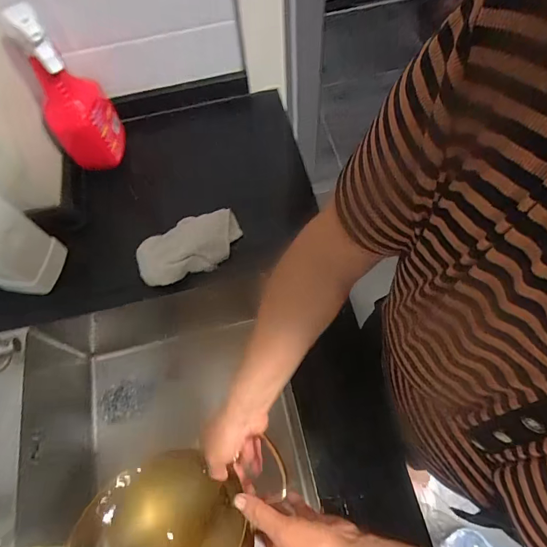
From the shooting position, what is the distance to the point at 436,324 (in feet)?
0.86

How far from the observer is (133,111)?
26.23 inches

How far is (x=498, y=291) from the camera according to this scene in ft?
0.69

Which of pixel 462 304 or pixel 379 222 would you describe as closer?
pixel 462 304

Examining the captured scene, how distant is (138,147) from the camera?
2.346 feet

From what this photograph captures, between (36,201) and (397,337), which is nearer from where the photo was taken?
(397,337)

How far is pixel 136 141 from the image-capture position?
0.71 metres

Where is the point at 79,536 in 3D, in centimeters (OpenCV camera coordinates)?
(-20.3, 27.4, 40.8)

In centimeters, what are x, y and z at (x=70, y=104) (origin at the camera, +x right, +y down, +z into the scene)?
(-28.5, -23.7, 52.2)

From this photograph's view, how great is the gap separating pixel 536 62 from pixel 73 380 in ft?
2.57

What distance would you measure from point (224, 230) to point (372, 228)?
32.3cm

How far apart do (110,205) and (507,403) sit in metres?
0.70

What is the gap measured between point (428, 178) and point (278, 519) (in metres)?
0.32

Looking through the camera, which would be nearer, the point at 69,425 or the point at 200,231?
the point at 200,231

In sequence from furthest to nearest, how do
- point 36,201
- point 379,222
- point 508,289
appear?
point 36,201 → point 379,222 → point 508,289

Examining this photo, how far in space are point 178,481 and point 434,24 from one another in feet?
6.15

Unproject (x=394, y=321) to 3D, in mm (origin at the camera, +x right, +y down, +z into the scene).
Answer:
(101, 40, 322)

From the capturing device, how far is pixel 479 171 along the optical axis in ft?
0.65

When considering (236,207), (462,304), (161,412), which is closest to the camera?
(462,304)

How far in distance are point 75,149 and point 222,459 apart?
49.7 cm

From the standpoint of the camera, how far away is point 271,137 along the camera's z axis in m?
0.75

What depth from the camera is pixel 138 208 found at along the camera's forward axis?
0.75 meters

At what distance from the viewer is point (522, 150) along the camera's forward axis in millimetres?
178
